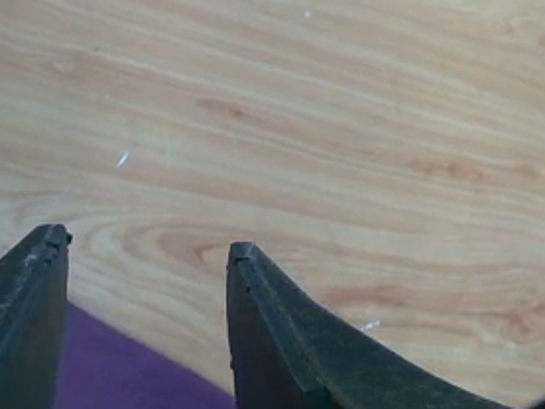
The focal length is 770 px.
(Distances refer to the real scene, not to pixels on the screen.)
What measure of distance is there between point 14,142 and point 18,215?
0.098ft

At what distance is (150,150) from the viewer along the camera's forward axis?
1.108ft

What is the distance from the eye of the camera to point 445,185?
44.3cm

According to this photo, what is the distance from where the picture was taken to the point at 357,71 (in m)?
0.406

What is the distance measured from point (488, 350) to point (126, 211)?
24.2 centimetres

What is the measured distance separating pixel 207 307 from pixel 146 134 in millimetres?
84

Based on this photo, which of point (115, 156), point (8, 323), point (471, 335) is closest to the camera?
point (8, 323)

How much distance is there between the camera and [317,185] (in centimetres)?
39.2

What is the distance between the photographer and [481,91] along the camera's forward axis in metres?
0.460

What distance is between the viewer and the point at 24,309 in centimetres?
9.9

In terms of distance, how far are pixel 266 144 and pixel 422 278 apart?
122mm

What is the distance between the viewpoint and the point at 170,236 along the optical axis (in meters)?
0.344

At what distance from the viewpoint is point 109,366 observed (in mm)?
324

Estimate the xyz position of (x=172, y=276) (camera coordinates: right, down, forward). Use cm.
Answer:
(-4.5, 3.2, 34.5)

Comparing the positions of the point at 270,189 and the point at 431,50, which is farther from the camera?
the point at 431,50

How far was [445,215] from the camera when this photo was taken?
44.3cm

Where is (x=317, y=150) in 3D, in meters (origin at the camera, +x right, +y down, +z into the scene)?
(0.022, -0.027, 0.392)

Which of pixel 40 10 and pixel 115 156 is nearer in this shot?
pixel 40 10

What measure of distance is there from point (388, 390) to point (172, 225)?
270 mm

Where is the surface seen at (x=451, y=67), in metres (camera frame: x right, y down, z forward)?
(0.098, -0.077, 0.445)

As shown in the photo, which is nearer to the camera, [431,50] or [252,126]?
[252,126]

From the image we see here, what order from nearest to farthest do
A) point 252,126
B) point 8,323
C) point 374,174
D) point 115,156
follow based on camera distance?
1. point 8,323
2. point 115,156
3. point 252,126
4. point 374,174

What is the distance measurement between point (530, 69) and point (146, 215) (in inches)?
10.56
